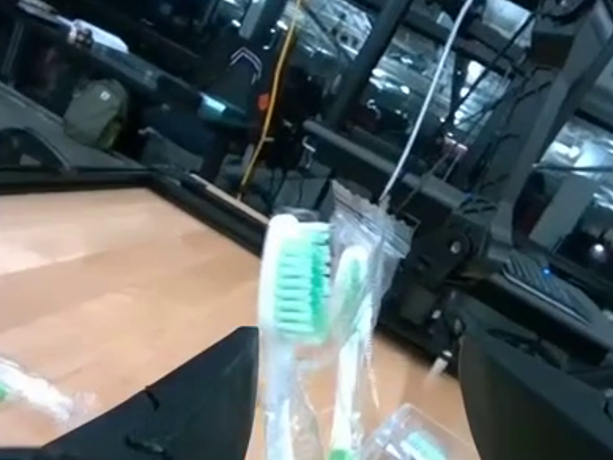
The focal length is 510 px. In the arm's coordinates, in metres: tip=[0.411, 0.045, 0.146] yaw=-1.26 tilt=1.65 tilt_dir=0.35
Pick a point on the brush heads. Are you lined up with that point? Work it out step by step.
Brush heads: pixel (303, 281)
Going straight down, the gripper lands: below the image
Error right in the image ≈ -0.016 m
Error up in the image ≈ 0.016 m
Image right, in the arm's axes = (cos(yaw), sin(yaw)) = (cos(-1.26), sin(-1.26)) = (0.306, -0.952)
Image up, in the arm's axes = (-sin(yaw), cos(yaw)) = (0.952, 0.306)
Move = error right × image right + error up × image up = -0.016 × (0.306, -0.952) + 0.016 × (0.952, 0.306) = (0.010, 0.020) m
Goal = tip + move = (0.411, 0.045) + (0.010, 0.020) = (0.421, 0.065) m
Distance to move = √(0.010² + 0.020²) = 0.022 m
Lined up (within 0.02 m)? 0.022 ≥ 0.02, so no
